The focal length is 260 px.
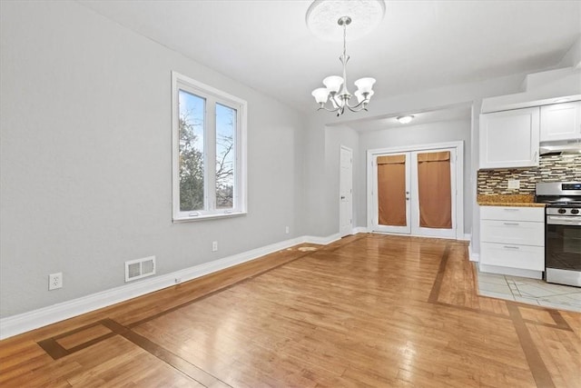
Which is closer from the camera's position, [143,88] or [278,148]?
[143,88]

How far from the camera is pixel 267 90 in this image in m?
4.38

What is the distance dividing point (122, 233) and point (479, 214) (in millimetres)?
4424

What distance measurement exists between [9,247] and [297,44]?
320 centimetres

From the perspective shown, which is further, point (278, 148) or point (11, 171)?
point (278, 148)

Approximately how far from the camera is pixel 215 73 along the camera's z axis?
12.0 ft

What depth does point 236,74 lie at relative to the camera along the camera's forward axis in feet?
12.4

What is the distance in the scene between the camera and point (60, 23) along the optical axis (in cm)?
223

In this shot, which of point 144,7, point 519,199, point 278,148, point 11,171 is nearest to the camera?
point 11,171

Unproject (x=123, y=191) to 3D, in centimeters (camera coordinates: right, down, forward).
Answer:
(-169, -3, 266)

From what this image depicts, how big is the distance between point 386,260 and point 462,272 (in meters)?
1.01

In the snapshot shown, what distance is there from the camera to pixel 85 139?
7.84ft

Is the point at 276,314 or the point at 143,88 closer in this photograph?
the point at 276,314

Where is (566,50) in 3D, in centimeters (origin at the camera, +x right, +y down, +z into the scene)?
(327, -170, 310)

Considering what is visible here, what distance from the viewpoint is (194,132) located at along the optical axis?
3461mm

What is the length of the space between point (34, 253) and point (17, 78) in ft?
4.47

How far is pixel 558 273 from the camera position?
301 centimetres

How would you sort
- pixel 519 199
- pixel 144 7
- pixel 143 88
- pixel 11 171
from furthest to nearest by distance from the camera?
pixel 519 199, pixel 143 88, pixel 144 7, pixel 11 171

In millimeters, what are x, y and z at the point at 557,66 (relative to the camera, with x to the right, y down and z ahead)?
(3476, -1652, 3404)

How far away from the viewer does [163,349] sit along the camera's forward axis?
179 cm

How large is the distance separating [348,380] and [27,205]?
2.65 metres

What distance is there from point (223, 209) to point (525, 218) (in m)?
3.94

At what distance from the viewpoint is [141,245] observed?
110 inches
